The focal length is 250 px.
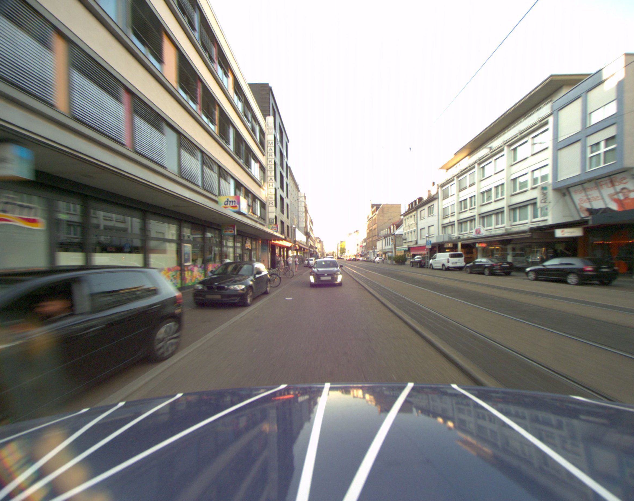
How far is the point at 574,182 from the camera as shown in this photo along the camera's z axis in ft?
52.1

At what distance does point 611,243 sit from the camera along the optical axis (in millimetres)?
15499

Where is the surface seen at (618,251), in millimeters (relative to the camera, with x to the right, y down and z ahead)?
(19539, 106, 15073)

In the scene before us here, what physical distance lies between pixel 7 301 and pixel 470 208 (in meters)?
34.3

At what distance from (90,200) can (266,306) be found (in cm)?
567

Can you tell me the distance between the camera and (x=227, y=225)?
14255mm

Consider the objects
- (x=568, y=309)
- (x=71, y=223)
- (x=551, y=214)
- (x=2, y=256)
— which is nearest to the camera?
(x=2, y=256)

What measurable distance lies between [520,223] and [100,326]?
27641 millimetres

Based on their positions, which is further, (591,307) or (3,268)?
(591,307)

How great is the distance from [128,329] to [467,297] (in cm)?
965

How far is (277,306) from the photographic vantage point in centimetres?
867

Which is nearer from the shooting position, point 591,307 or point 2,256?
point 2,256

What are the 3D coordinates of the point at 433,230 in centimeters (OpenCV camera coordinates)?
(1855, -313, 3834)

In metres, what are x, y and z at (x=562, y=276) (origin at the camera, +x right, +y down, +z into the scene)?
(13.22, 1.40, 12.58)

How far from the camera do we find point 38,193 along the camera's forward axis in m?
5.91

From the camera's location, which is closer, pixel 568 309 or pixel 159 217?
pixel 568 309

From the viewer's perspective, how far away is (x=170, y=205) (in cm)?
873

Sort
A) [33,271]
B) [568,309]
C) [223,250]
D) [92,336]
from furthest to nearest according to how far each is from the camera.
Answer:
[223,250], [568,309], [33,271], [92,336]

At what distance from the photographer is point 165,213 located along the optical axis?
32.6ft

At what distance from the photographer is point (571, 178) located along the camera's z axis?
52.7 ft

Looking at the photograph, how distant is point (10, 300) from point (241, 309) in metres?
5.55

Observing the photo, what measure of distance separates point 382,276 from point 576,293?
10.4 meters

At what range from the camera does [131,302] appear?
12.1 ft
